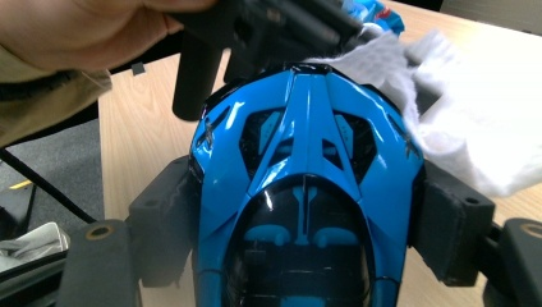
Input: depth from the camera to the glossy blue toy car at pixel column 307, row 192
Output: About 70 mm.
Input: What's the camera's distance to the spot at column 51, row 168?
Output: The camera is 1292 mm from the spot at column 51, row 168.
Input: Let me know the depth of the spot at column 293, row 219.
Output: That's 71 mm.
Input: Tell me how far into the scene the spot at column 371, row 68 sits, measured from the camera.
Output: 87 mm from the camera.
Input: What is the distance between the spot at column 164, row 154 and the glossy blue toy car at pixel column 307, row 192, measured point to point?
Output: It's about 275 mm.
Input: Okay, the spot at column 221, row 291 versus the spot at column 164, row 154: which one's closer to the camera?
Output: The spot at column 221, row 291 is nearer.
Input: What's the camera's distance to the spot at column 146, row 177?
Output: 290 mm or so.
